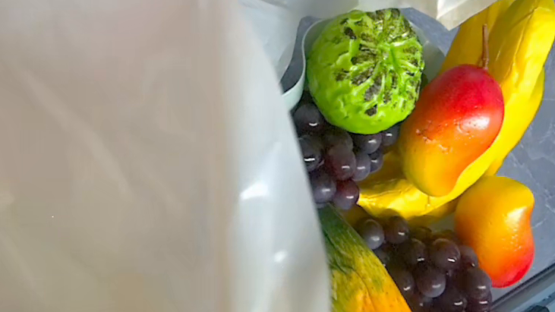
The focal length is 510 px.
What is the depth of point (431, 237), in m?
0.353
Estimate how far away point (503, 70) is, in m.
0.332
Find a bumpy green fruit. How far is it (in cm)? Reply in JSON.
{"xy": [364, 70], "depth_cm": 27.8}
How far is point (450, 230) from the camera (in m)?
0.363
